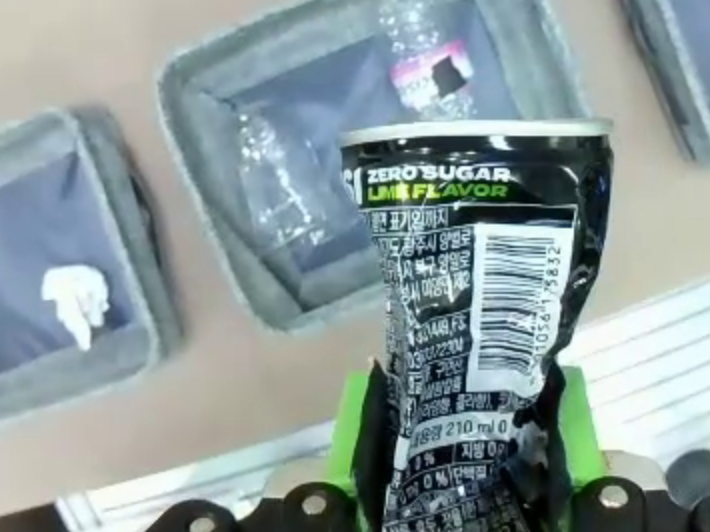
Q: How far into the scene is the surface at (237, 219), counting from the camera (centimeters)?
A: approx. 56.3 cm
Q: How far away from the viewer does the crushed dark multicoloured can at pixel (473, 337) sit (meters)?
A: approx. 0.122 m
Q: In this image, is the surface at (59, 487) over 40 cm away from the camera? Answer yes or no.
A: yes
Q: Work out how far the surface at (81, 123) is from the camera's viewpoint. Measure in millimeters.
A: approx. 525 mm
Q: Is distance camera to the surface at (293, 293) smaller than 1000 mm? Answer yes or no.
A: yes
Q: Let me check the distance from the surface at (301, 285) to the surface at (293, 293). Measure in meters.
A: approx. 0.012 m
